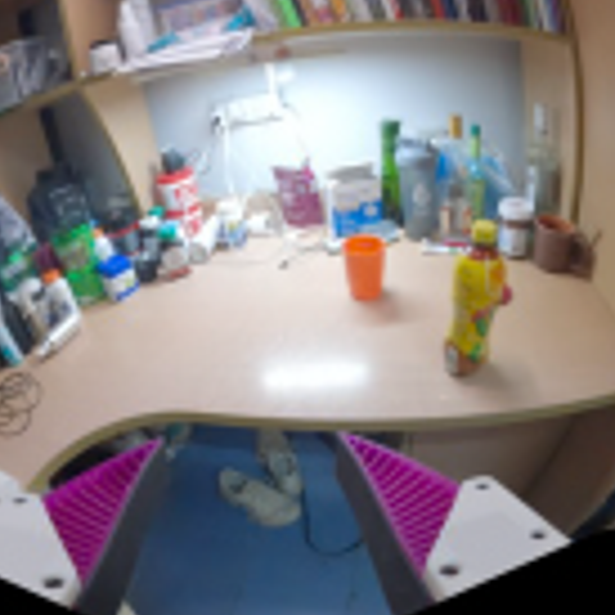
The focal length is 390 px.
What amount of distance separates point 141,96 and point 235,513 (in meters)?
1.360

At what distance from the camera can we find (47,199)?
2.593 feet

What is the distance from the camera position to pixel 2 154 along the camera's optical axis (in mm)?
730

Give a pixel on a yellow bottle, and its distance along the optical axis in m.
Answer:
(469, 303), 0.443 m

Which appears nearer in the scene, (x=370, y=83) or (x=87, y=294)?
(x=87, y=294)

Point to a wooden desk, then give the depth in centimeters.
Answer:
[240,365], 58.1 centimeters

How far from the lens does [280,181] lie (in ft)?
2.976

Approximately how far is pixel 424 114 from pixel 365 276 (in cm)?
58.4

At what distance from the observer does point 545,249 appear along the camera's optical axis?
26.44 inches

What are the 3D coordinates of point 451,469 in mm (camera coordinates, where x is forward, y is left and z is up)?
(906, -383, -415)

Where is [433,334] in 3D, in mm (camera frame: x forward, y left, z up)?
(594, -199, -43)

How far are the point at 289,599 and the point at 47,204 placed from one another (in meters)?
1.335

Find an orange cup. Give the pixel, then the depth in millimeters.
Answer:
(365, 267), 649 millimeters

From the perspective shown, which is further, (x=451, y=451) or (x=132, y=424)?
(x=451, y=451)

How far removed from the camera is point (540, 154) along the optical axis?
2.234 feet

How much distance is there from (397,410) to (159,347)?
0.403 m

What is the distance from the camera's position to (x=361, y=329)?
625 mm

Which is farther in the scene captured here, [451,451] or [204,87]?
[204,87]

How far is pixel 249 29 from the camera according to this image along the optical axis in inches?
22.52

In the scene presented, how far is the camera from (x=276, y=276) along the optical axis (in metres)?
0.794
